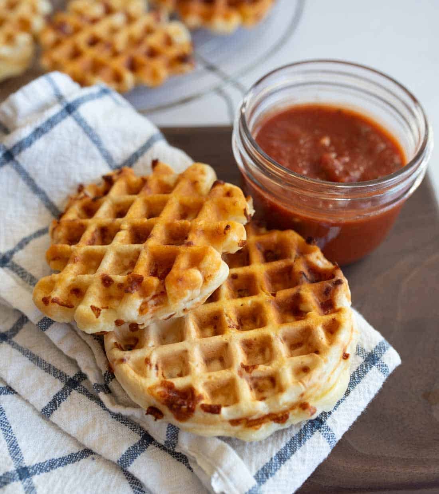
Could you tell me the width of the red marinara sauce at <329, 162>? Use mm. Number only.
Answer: 68
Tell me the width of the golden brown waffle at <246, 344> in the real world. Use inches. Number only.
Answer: 3.5
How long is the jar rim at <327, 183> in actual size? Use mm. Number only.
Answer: 78
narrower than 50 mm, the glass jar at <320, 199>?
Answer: No.
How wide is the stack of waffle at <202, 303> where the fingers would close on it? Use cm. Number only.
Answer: 8.5
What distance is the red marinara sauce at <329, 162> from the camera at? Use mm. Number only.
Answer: 365
